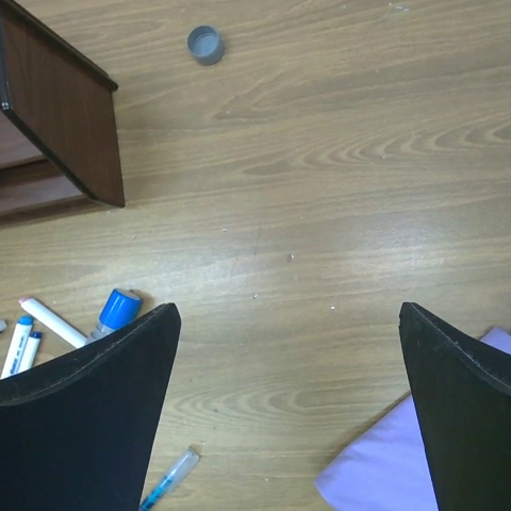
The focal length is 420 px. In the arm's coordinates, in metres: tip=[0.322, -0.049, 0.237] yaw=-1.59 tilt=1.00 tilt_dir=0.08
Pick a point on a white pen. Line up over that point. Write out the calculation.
White pen: pixel (22, 327)
Going straight down, the gripper lands at: (337, 309)
Gap right in the picture ≈ -0.305 m
Gap up in the picture ≈ -0.016 m
Picture right, in the arm's axes = (cos(yaw), sin(yaw)) = (cos(-1.59), sin(-1.59)) = (-0.019, -1.000)
Picture up, in the arm's axes = (-sin(yaw), cos(yaw)) = (1.000, -0.019)
Move = gap right × picture right + gap up × picture up = -0.305 × (-0.019, -1.000) + (-0.016) × (1.000, -0.019) = (-0.010, 0.305) m
Goal = tip + move = (0.322, -0.049) + (-0.010, 0.305) = (0.312, 0.256) m
Distance to move = √((-0.010)² + 0.305²) = 0.305 m
Already lined up (within 0.02 m)? 0.305 ≥ 0.02, so no
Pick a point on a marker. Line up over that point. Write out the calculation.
Marker: pixel (32, 306)
Going straight down, the gripper lands at: (337, 309)
Gap right in the picture ≈ -0.295 m
Gap up in the picture ≈ 0.004 m
Picture right, in the arm's axes = (cos(yaw), sin(yaw)) = (cos(-1.59), sin(-1.59)) = (-0.019, -1.000)
Picture up, in the arm's axes = (-sin(yaw), cos(yaw)) = (1.000, -0.019)
Move = gap right × picture right + gap up × picture up = -0.295 × (-0.019, -1.000) + 0.004 × (1.000, -0.019) = (0.010, 0.295) m
Goal = tip + move = (0.322, -0.049) + (0.010, 0.295) = (0.332, 0.246) m
Distance to move = √(0.010² + 0.295²) = 0.295 m
Already lined up (within 0.02 m)? 0.295 ≥ 0.02, so no
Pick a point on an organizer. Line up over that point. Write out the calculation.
Organizer: pixel (39, 146)
Going straight down, the gripper lands at: (337, 309)
Gap right in the picture ≈ -0.211 m
Gap up in the picture ≈ 0.122 m
Picture right, in the arm's axes = (cos(yaw), sin(yaw)) = (cos(-1.59), sin(-1.59)) = (-0.019, -1.000)
Picture up, in the arm's axes = (-sin(yaw), cos(yaw)) = (1.000, -0.019)
Move = gap right × picture right + gap up × picture up = -0.211 × (-0.019, -1.000) + 0.122 × (1.000, -0.019) = (0.126, 0.209) m
Goal = tip + move = (0.322, -0.049) + (0.126, 0.209) = (0.448, 0.160) m
Distance to move = √(0.126² + 0.209²) = 0.244 m
Already lined up (within 0.02 m)? 0.244 ≥ 0.02, so no
